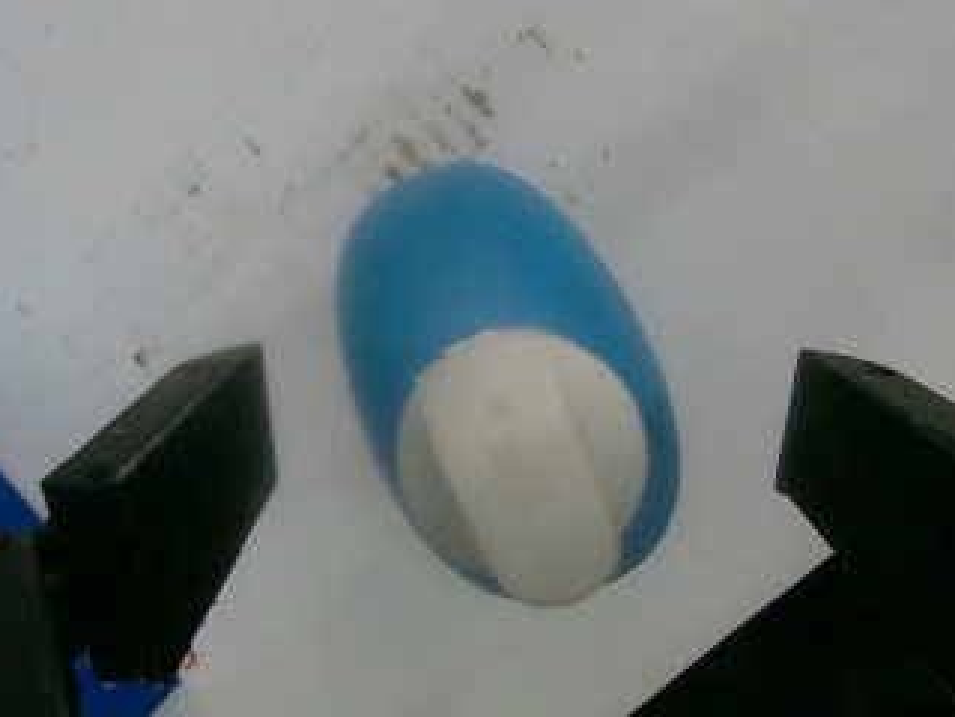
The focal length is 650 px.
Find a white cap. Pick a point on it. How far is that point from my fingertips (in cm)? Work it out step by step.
Where the fingertips would meet: pixel (518, 402), depth ≈ 11.4 cm
White cap: pixel (520, 440), depth ≈ 7.6 cm
Ahead = object depth - fingertip depth = 7.6 - 11.4 = -3.8 cm
Right of the fingertips ≈ -0.3 cm
Down from the fingertips ≈ 0.2 cm
Straight-line distance = √(ahead² + right² + down²) = √((-3.8)² + (-0.3)² + 0.2²) = 3.8 cm
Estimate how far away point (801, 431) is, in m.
0.098
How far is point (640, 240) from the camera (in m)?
0.264
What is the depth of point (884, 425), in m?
0.080
